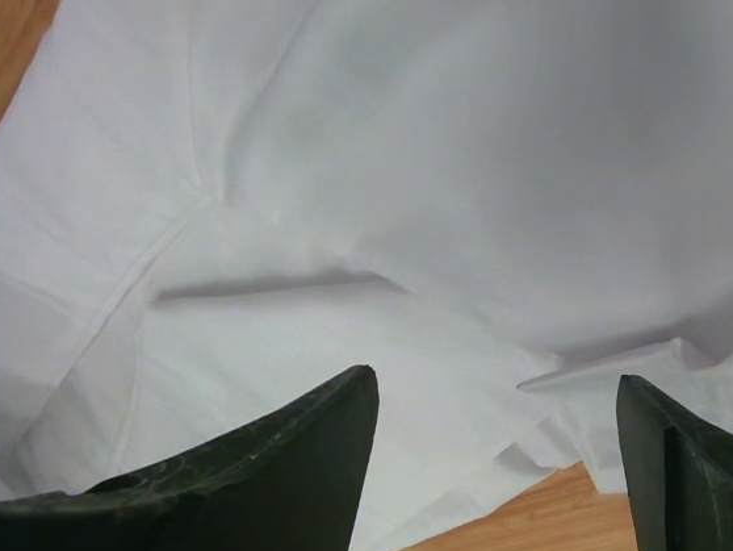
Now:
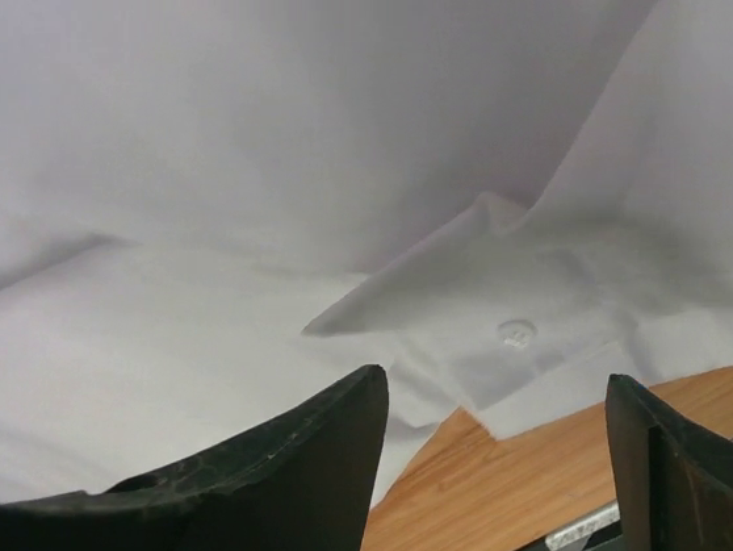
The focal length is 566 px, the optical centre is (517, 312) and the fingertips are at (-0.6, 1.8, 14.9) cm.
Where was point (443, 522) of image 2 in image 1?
[521, 545]
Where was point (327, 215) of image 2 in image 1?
[557, 314]
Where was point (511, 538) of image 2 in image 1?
out of view
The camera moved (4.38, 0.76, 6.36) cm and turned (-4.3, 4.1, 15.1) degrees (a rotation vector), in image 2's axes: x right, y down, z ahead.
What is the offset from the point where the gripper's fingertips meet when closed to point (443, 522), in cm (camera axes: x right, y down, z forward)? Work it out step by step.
In image 1: (521, 545)
Lens distortion: small
Corrected for the turn = (521, 545) rotated by (4.3, -4.1, -15.1) degrees = (535, 493)
Parallax in x = 535 - 443 = 92 px
Pixels from centre = 535 - 517 = 18 px
Depth = (focal length × move right - pixels from centre × move ahead) / parallax = (566 × 4.38 - 18 × 6.36) / 92 = (2479.08 - 114.48) / 92 = 2364.6 / 92 = 25.7 cm
Right of the camera = (x - centre x) × depth / focal length = (443 - 517) × 25.7 / 566 = -3.4 cm
Down from the camera = (y - centre y) × depth / focal length = (522 - 312) × 25.7 / 566 = 9.5 cm
Offset = (right, down, depth) - fingertips = (-3.4, 9.5, 25.7) - (-0.6, 1.8, 14.9) = (-2.8, 7.7, 10.8) cm
Between the fingers? no
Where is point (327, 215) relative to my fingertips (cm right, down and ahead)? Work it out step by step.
In image 1: (557, 314)
Lens distortion: small
Corrected for the turn = (557, 314) rotated by (4.3, -4.1, -15.1) degrees = (511, 267)
Parallax in x = 511 - 327 = 184 px
Pixels from centre = 511 - 517 = -6 px
Depth = (focal length × move right - pixels from centre × move ahead) / parallax = (566 × 4.38 - (-6) × 6.36) / 184 = (2479.08 - (-38.16)) / 184 = 2517.24 / 184 = 13.7 cm
Right of the camera = (x - centre x) × depth / focal length = (327 - 517) × 13.7 / 566 = -4.6 cm
Down from the camera = (y - centre y) × depth / focal length = (215 - 312) × 13.7 / 566 = -2.3 cm
Offset = (right, down, depth) - fingertips = (-4.6, -2.3, 13.7) - (-0.6, 1.8, 14.9) = (-4.0, -4.1, -1.2) cm
Between the fingers? no
